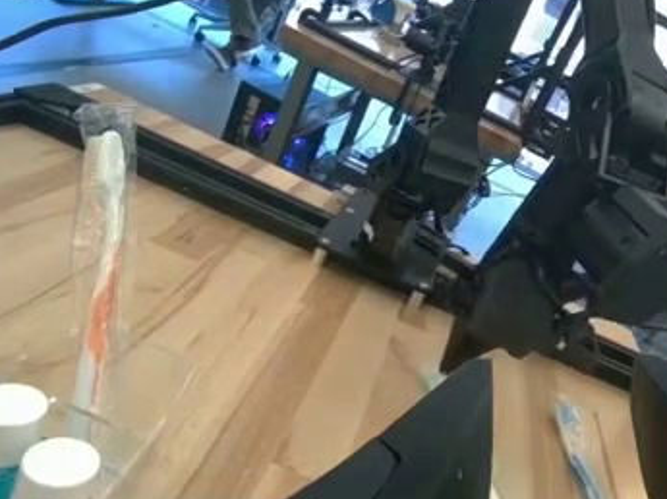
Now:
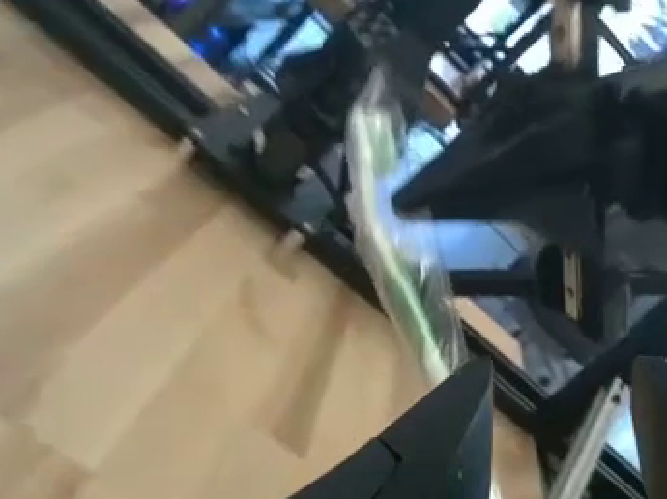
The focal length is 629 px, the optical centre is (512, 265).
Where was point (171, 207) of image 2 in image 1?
[324, 302]
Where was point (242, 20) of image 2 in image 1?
[317, 123]
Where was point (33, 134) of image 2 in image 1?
[224, 280]
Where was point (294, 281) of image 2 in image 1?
[426, 329]
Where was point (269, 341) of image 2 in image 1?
[422, 379]
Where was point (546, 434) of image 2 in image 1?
out of view
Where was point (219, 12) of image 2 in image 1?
[298, 125]
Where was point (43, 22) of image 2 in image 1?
[201, 197]
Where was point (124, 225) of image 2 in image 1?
[300, 324]
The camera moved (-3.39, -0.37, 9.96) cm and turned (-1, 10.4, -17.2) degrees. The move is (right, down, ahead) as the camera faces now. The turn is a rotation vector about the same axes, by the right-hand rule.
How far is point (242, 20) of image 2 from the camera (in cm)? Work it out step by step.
Same point in image 1: (317, 123)
Lens distortion: small
Without the rotation = (317, 123) rotated by (1, -10.4, 17.2) degrees = (242, 28)
Disparity in y = 28 - 20 = 8 px, too small to triangulate
Depth ≈ 229.6 cm
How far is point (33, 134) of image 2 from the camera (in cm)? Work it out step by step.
Same point in image 1: (224, 280)
Lens distortion: too large to triangulate
Depth ≈ 37.4 cm
